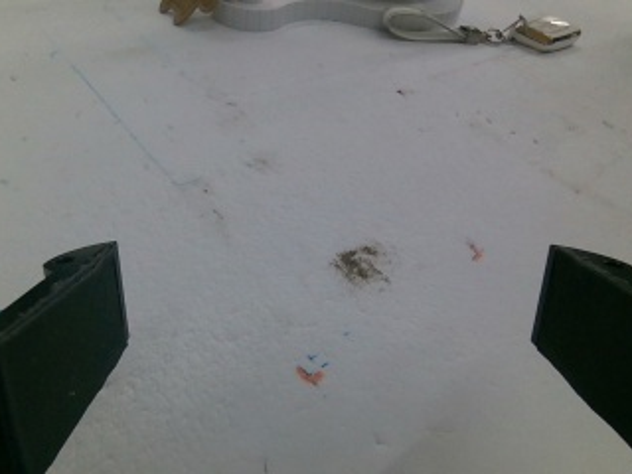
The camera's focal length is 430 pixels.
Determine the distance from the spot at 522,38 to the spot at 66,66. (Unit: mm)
358 mm.

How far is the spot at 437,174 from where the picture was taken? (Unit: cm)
23.4 cm.

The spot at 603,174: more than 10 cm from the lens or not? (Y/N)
Y.

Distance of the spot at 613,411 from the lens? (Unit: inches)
3.2 in.

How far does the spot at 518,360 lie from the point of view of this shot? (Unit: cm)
16.3 cm.

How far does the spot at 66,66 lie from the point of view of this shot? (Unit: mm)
245 mm.

